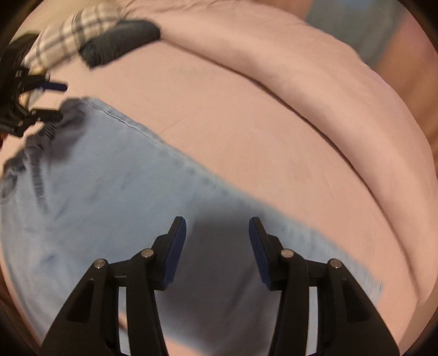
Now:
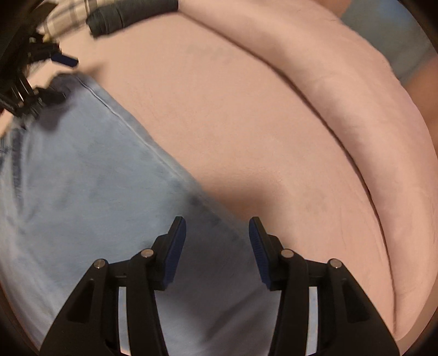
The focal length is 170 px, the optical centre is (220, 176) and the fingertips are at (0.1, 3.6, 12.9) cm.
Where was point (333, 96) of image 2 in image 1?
[299, 91]
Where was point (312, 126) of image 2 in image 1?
[289, 118]
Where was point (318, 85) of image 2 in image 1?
[286, 85]
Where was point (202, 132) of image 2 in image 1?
[203, 132]
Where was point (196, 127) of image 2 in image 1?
[197, 129]
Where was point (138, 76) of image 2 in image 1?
[142, 96]
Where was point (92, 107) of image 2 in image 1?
[109, 123]
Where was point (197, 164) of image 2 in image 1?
[203, 157]
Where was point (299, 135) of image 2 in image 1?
[278, 126]
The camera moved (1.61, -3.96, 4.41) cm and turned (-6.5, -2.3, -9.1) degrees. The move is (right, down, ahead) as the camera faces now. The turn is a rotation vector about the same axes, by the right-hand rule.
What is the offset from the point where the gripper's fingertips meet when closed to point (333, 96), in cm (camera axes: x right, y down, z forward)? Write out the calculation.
Same point in image 1: (299, 91)
Lens distortion: too large to triangulate
Estimated depth ≈ 17.4 cm
Right of the camera ≈ 15.3 cm
Down from the camera ≈ -10.8 cm
Offset = (right, down, depth) - fingertips = (15.3, -10.8, 17.4) - (0.1, 3.6, 12.9) = (15.2, -14.4, 4.5) cm
Between the fingers? no
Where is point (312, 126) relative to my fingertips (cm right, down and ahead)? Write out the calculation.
Same point in image 1: (289, 118)
Lens distortion: noticeable, but triangulation still works here
Corrected for the turn = (289, 118) rotated by (6.5, 2.3, 9.1) degrees = (311, 107)
Disparity in y = 107 - 126 = -19 px
Pixels from centre = 107 - 176 = -69 px
Depth = (focal length × move down - pixels from centre × move ahead) / disparity = (170 × (-3.96) - (-69) × 4.41) / (-19) = (-673.2 - (-304.29)) / (-19) = -368.91 / (-19) = 19.4 cm
Right of the camera ≈ 12.1 cm
Down from the camera ≈ -6.5 cm
Offset = (right, down, depth) - fingertips = (12.1, -6.5, 19.4) - (0.1, 3.6, 12.9) = (12.0, -10.1, 6.5) cm
Between the fingers? no
